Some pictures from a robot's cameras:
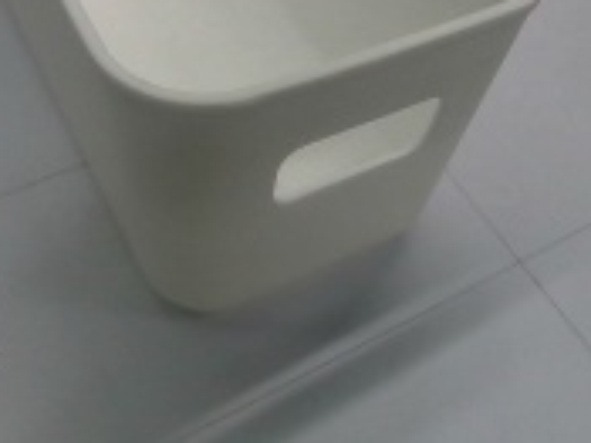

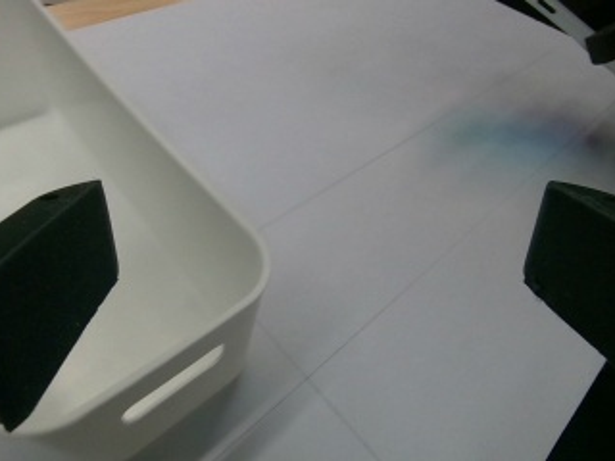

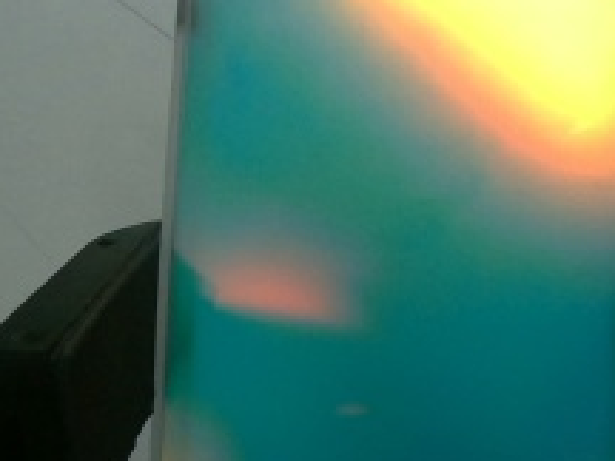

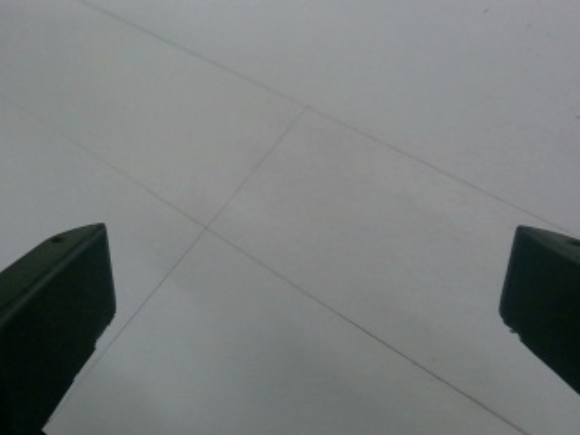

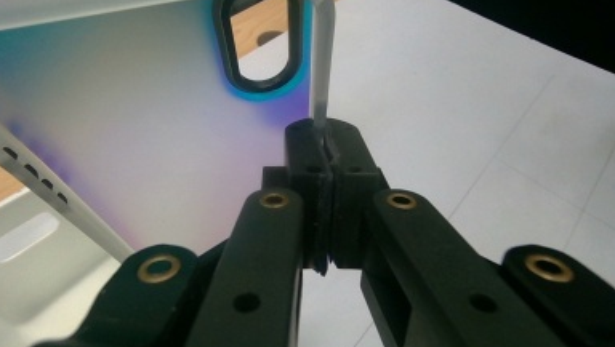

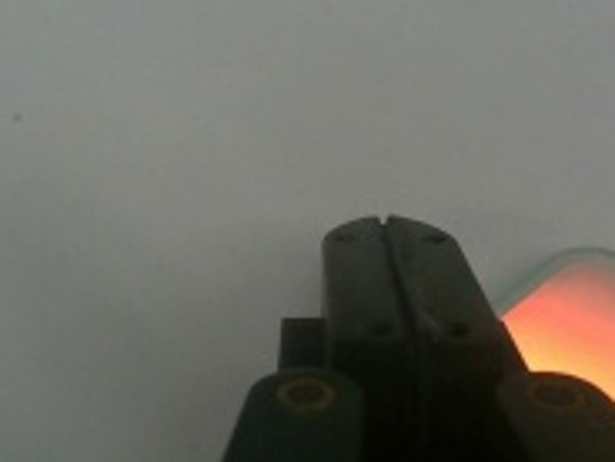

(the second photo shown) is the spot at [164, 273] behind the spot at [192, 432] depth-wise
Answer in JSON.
{"value": true}
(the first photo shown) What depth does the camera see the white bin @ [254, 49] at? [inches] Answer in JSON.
{"value_in": 10.3}
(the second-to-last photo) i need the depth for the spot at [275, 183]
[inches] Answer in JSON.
{"value_in": 3.8}
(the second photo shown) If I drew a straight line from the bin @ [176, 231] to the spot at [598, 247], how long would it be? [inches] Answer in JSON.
{"value_in": 7.9}
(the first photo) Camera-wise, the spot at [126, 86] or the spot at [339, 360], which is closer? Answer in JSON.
{"value": "spot at [126, 86]"}
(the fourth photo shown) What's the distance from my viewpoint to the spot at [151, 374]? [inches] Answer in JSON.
{"value_in": 6.6}
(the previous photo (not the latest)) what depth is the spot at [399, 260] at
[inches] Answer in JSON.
{"value_in": 2.6}
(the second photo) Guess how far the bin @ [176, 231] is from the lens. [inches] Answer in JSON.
{"value_in": 9.1}
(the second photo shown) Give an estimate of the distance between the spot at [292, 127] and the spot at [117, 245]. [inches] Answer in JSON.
{"value_in": 6.7}
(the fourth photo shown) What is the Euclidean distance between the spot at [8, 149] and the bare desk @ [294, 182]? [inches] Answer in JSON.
{"value_in": 6.7}
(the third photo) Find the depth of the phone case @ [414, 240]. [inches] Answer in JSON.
{"value_in": 3.2}
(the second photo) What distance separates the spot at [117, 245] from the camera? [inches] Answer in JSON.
{"value_in": 9.9}
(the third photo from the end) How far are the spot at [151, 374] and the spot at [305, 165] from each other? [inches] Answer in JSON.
{"value_in": 5.0}
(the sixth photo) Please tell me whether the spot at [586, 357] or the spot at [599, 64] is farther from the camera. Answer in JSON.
{"value": "spot at [599, 64]"}
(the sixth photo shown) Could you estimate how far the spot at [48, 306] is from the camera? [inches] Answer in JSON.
{"value_in": 5.0}
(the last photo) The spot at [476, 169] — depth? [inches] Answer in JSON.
{"value_in": 5.1}
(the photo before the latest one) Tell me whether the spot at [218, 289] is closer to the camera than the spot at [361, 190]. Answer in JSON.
{"value": true}
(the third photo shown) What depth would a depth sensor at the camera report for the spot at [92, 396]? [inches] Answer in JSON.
{"value_in": 2.6}
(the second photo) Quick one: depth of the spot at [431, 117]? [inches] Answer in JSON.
{"value_in": 15.1}
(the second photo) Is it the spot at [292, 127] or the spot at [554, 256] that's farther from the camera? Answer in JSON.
{"value": "spot at [292, 127]"}
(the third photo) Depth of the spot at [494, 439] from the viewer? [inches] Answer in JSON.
{"value_in": 3.1}
